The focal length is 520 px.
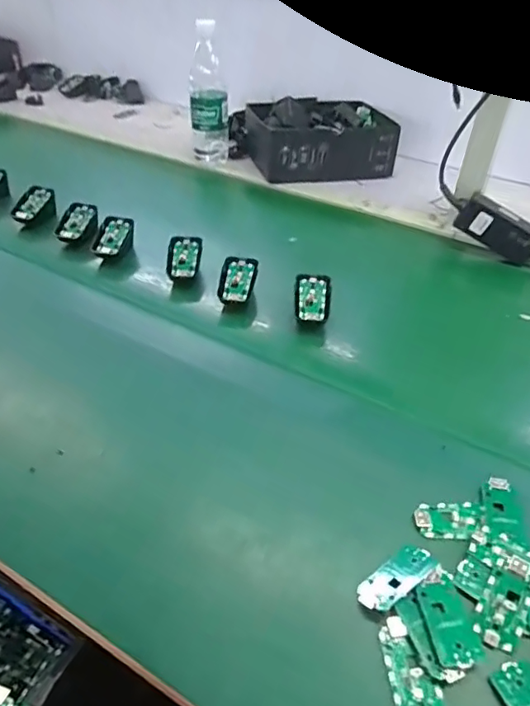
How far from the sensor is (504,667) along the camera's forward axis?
13.71 inches

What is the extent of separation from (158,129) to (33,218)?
54.2 centimetres

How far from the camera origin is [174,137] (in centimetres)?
121.0

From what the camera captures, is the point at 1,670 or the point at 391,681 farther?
the point at 1,670

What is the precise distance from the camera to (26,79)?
1350 mm

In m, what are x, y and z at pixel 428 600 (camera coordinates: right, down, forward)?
(0.117, 0.177, 0.370)

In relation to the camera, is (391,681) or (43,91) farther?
(43,91)

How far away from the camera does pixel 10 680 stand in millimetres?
433

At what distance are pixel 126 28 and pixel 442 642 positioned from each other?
1.595 meters

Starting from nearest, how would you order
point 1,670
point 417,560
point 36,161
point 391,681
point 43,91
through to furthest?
point 391,681, point 417,560, point 1,670, point 36,161, point 43,91

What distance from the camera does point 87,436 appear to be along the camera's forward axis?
480 mm

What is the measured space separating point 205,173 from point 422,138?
1.463 ft

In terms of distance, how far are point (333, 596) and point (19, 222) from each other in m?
0.700

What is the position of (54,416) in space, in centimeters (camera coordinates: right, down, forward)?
(-19.6, 6.0, 48.4)

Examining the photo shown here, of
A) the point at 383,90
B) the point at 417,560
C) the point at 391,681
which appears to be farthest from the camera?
the point at 383,90

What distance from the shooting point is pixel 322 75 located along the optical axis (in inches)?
41.12

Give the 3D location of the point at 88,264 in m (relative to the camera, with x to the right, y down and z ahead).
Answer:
(-0.245, -0.124, 0.724)

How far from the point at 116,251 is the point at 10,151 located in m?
0.723

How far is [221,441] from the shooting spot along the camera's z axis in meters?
0.496

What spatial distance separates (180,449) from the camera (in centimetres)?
48.4

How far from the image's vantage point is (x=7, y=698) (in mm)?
418

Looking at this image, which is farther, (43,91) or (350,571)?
(43,91)

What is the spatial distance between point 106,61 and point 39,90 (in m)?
0.229
